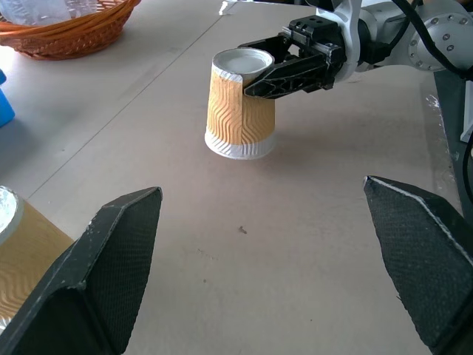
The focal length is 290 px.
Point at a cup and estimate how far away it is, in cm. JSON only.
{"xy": [240, 120], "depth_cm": 27.1}
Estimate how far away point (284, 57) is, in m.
0.30
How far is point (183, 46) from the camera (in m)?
0.49
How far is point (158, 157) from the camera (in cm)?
32.2
